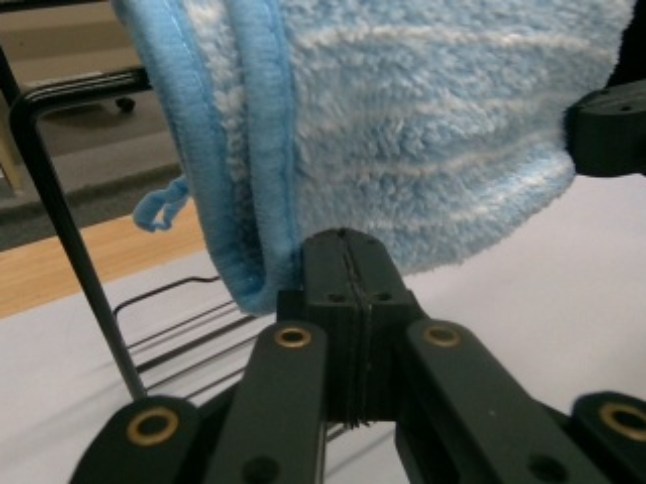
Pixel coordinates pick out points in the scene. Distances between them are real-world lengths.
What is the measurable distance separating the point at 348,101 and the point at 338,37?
0.63 inches

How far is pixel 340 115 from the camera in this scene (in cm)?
11.7

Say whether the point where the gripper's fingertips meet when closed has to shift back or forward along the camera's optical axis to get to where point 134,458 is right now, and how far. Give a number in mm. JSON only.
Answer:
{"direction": "back", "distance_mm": 65}

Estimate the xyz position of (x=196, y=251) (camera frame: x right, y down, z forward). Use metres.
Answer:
(-0.126, 0.009, 0.428)

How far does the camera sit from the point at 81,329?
12.95 inches

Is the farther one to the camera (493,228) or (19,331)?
(19,331)

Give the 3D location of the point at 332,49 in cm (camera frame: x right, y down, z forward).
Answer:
(0.2, -4.8, 11.0)

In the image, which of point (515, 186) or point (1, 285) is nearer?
point (515, 186)

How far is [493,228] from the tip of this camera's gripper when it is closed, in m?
0.06

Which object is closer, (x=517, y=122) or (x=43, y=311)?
(x=517, y=122)

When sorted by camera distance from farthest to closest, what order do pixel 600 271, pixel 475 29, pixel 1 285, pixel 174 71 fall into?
1. pixel 600 271
2. pixel 1 285
3. pixel 475 29
4. pixel 174 71

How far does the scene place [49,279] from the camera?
0.38 metres

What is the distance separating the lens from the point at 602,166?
150 millimetres

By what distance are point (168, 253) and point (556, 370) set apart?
35.7 centimetres

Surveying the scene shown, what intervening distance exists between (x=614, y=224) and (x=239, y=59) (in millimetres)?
548

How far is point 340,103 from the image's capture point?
0.12m

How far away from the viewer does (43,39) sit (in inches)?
43.22

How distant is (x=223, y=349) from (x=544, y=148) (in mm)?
266

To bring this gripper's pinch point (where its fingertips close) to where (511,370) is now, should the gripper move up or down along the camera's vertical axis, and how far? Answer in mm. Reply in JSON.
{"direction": "down", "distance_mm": 96}

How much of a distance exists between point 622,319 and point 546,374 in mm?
116

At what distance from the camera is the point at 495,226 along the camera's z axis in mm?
145

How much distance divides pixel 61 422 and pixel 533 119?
0.32m

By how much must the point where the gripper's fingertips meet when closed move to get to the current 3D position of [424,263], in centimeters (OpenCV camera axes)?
(3.0, -0.1, 2.6)

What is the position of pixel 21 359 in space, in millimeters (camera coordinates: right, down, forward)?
(-221, 87, 304)

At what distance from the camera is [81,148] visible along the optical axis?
4.843 feet

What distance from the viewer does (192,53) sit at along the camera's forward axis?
9.9cm

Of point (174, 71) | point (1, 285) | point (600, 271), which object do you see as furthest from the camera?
point (600, 271)
